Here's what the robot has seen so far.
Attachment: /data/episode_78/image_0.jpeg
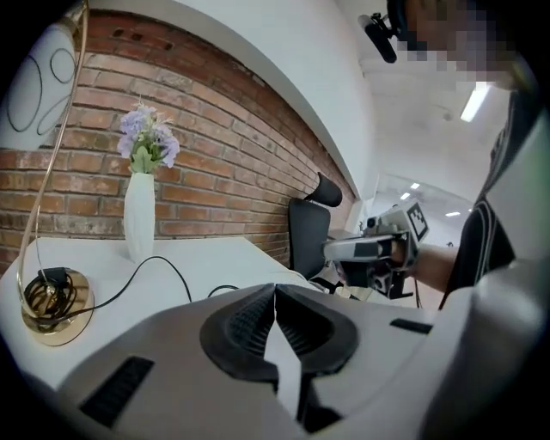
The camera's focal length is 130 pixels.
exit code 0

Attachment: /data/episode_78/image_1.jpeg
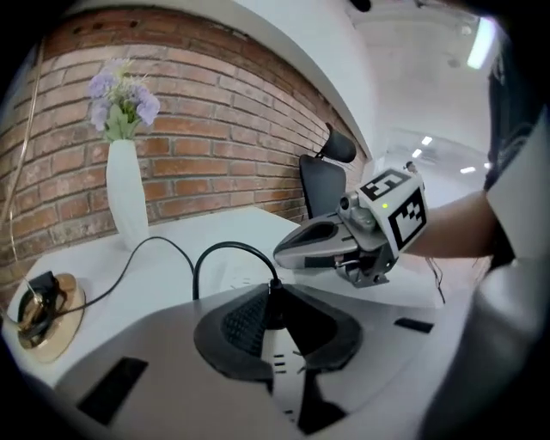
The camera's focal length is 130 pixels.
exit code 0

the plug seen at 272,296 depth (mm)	102
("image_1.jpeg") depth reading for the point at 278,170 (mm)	590
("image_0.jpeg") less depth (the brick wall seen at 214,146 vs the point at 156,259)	point at 156,259
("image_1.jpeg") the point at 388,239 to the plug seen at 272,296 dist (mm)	122
